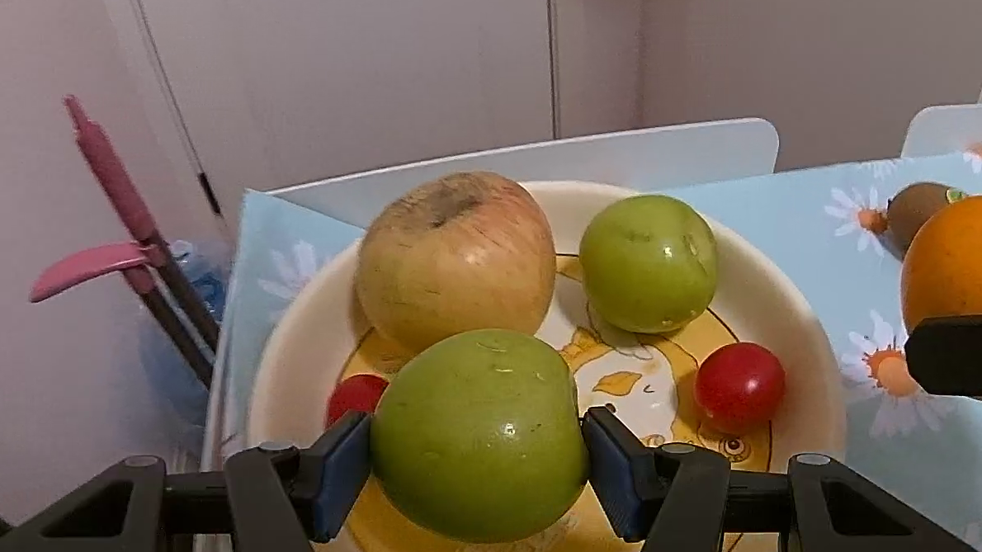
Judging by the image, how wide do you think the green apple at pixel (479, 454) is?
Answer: 4.7 cm
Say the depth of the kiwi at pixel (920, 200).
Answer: 24.7 cm
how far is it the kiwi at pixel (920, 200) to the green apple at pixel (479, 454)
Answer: 26.4 cm
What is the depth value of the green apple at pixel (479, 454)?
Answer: 12.3 cm
